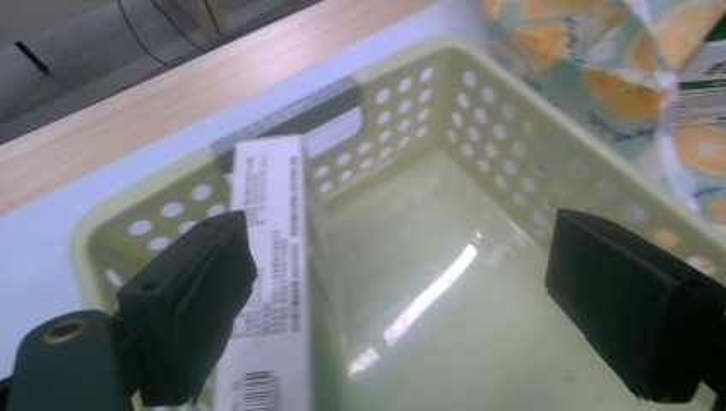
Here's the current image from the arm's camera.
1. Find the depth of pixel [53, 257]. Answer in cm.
roughly 23.6 centimeters
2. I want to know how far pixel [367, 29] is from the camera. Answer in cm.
roughly 36.5 centimeters
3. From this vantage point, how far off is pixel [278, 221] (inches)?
roughly 5.4 inches
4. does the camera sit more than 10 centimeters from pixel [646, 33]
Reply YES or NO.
YES
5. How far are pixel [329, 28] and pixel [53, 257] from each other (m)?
roughly 0.300 meters
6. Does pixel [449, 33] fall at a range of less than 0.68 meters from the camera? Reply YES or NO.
YES
